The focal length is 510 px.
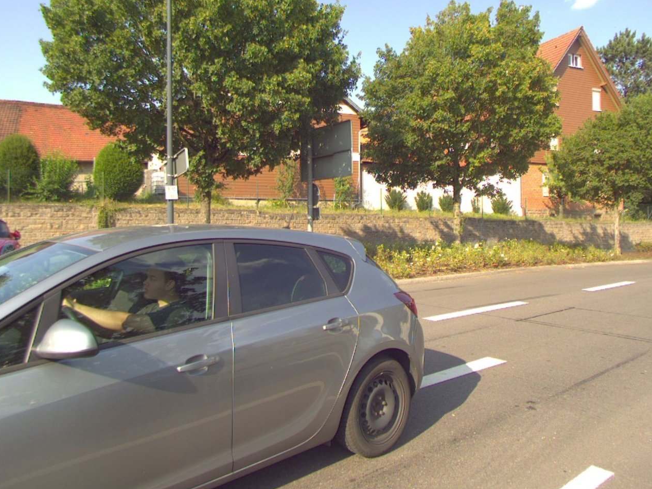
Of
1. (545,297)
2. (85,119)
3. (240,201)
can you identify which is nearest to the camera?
(545,297)

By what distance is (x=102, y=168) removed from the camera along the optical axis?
2078cm

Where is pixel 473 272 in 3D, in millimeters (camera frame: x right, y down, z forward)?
(4188, 742, 14744)

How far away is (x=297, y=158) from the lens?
1432 centimetres

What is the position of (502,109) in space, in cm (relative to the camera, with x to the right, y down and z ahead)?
(553, -406, 1601)

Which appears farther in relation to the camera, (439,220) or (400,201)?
(400,201)

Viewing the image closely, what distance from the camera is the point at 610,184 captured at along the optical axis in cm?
2272

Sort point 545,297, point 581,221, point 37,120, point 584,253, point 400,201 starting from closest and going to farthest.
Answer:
point 545,297, point 584,253, point 400,201, point 581,221, point 37,120

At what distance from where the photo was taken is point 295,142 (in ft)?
45.6

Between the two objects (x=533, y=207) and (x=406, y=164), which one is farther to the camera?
(x=533, y=207)

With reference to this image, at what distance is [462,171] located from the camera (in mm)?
18615

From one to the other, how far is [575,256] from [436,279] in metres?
9.48

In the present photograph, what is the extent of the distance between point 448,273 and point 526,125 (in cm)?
577

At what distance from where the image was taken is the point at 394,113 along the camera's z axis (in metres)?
17.2

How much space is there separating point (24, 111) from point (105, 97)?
33.3 m

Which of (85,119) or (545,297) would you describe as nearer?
(545,297)

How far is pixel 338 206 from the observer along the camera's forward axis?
27.5 meters

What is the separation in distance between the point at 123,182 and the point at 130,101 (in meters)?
10.9

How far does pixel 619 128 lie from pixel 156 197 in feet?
68.5

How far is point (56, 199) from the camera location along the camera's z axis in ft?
67.2

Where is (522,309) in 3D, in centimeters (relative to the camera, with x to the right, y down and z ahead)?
(344, 108, 912)

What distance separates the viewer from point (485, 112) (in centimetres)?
1665

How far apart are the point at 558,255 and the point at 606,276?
4141mm
